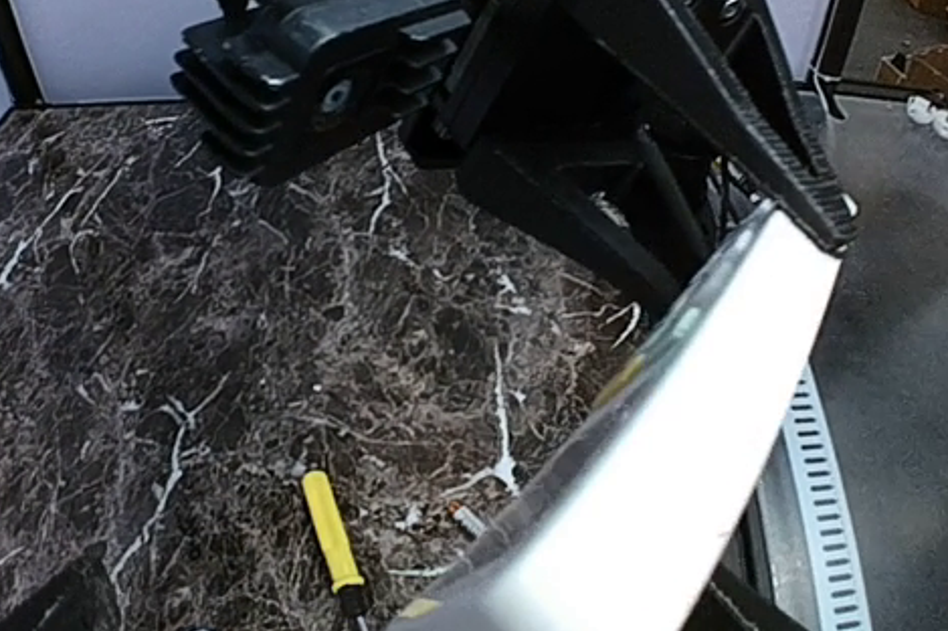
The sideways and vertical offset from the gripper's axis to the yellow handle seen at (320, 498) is 3.6 centimeters left and 22.5 centimeters down.
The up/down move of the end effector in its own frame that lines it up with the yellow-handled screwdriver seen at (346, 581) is 24.2 centimeters down.
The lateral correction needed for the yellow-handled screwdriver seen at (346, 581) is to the left.
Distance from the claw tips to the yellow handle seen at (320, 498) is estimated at 32.8 centimeters.
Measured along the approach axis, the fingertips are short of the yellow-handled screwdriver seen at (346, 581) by 18.5 centimeters.
